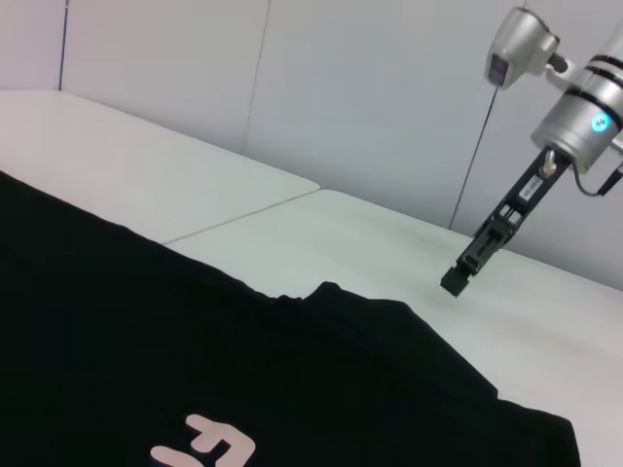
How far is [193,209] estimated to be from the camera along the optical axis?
2.302 feet

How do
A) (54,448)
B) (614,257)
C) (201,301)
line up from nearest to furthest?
1. (54,448)
2. (201,301)
3. (614,257)

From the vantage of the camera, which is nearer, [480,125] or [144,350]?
[144,350]

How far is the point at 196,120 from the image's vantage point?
102.8 centimetres

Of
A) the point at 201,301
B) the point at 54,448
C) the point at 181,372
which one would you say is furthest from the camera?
the point at 201,301

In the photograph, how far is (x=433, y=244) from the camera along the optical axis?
794 mm

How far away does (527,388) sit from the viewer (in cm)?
49.0

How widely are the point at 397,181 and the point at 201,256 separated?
1.395 feet

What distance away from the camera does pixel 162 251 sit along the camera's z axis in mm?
570

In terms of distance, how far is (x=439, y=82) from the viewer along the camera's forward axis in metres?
0.855

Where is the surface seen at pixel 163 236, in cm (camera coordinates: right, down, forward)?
(-14.5, 0.0, 60.9)

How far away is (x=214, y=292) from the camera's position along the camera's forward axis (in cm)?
51.0

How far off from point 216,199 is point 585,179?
0.495 metres

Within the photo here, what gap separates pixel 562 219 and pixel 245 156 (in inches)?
19.85

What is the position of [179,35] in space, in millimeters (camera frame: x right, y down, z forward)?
(-208, -336, 994)

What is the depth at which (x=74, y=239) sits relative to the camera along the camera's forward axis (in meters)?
0.548

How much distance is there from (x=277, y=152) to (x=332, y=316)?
51.6cm

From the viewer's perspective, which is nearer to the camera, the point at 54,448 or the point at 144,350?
the point at 54,448

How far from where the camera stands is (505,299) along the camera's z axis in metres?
0.666

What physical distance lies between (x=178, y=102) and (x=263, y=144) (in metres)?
0.172

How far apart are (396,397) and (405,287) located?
22.4 centimetres

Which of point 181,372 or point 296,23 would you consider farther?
point 296,23

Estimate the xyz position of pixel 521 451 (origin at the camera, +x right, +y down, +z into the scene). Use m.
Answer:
(0.143, 0.142, 0.395)
